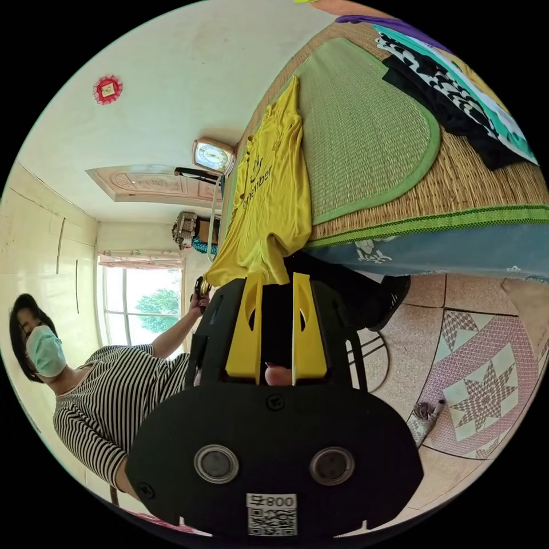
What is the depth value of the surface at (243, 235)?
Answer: 63.1 centimetres
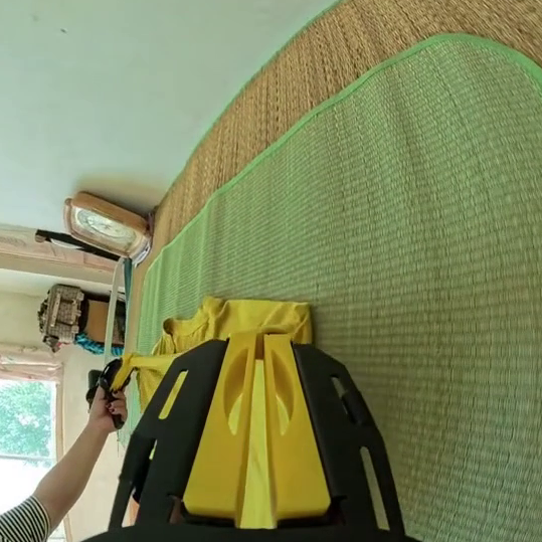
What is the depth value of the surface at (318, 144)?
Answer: 32.2 centimetres
